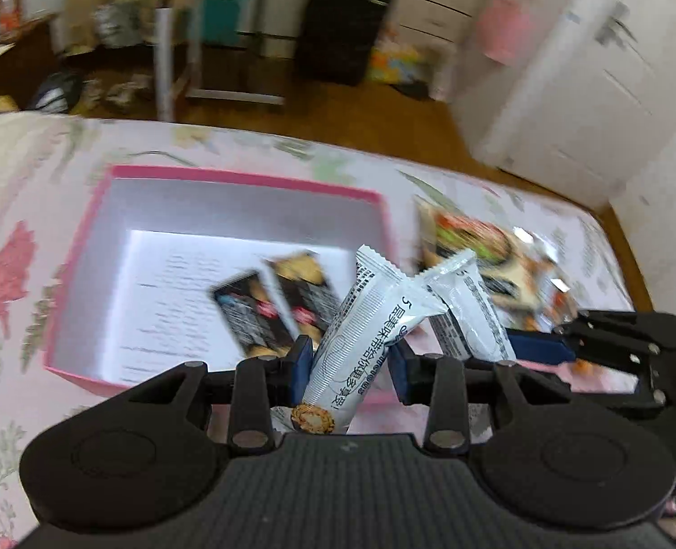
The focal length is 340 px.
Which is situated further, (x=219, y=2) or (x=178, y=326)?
(x=219, y=2)

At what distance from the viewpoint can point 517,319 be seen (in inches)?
16.63

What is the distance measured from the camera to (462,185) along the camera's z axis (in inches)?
22.28

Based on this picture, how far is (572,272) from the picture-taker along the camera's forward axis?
1.683 feet

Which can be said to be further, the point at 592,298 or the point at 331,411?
the point at 592,298

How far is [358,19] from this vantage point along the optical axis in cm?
110.8

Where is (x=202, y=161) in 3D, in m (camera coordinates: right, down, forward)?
(-0.195, -0.161, 0.436)

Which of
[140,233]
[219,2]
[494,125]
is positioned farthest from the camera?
[494,125]

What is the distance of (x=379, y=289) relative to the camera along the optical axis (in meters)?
0.139

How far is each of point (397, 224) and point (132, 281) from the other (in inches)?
13.85

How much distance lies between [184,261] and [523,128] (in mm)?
1409

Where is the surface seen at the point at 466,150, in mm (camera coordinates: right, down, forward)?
(596, -573, 1408)

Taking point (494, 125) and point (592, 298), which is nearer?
point (592, 298)

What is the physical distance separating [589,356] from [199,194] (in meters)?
0.352

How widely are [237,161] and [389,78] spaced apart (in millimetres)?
1398

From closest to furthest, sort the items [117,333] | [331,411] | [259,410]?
[259,410] < [331,411] < [117,333]

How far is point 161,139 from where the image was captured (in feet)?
1.448

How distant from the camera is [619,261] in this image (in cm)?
137.5

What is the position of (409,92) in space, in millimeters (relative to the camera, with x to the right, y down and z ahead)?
(366, -936, 1522)

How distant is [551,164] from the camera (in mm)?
1314

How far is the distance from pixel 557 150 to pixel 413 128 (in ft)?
2.305

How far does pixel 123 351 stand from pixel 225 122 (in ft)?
3.418

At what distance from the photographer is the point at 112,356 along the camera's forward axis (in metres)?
0.278
